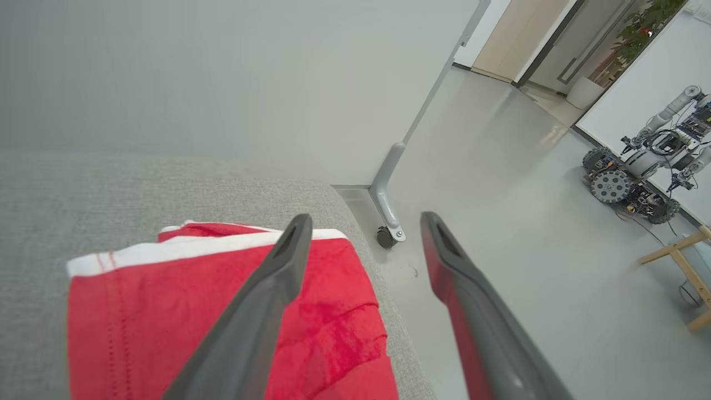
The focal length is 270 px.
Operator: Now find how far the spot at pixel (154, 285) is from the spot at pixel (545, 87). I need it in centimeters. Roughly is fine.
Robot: 467 centimeters
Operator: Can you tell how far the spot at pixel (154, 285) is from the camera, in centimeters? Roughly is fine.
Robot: 13 centimeters
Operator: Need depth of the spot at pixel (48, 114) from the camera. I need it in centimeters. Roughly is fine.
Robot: 41 centimeters
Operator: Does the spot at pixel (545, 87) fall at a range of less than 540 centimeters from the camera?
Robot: yes
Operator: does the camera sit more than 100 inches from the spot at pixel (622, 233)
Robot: no
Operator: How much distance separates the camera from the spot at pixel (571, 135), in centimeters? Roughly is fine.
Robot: 283 centimeters
